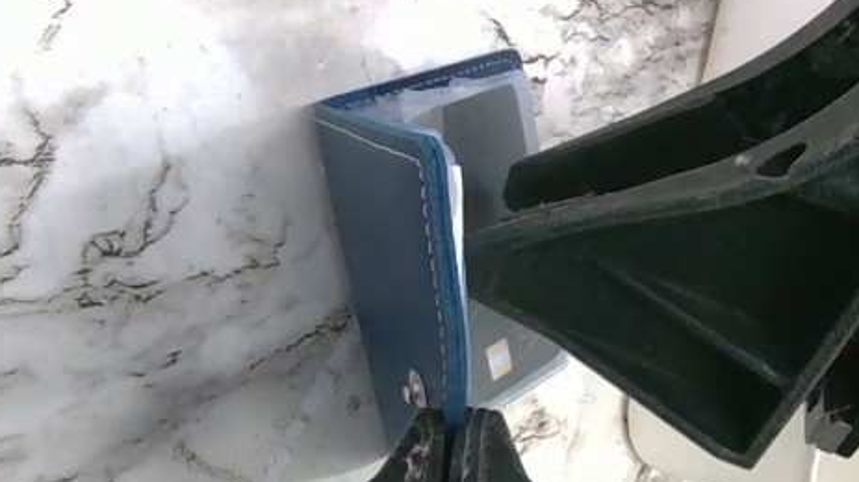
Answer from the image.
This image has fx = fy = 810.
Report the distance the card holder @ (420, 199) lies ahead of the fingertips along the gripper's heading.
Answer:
0.8 inches
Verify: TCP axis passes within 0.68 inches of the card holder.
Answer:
No
